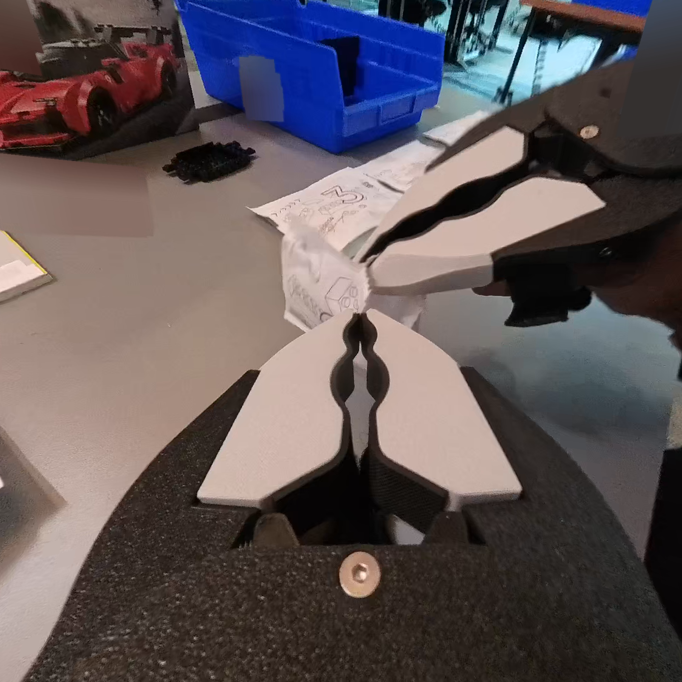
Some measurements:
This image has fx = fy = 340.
How far does the camera sit from the box at (68, 74)?
32.1 cm.
How far does the camera sit from the small white paper bag at (322, 281)?
14.9 cm.
How far does the camera sit from the black brick assembly at (211, 158)?
38.4 cm.
